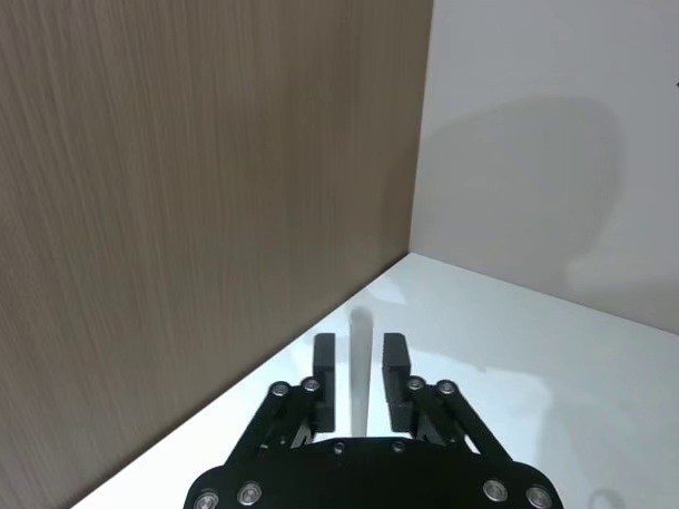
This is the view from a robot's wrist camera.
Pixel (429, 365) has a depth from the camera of 488 mm.
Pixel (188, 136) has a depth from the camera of 320 mm.
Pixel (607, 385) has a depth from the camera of 469 mm.
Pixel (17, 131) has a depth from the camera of 232 mm.
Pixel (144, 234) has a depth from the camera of 315 mm.
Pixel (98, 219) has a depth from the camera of 283 mm.
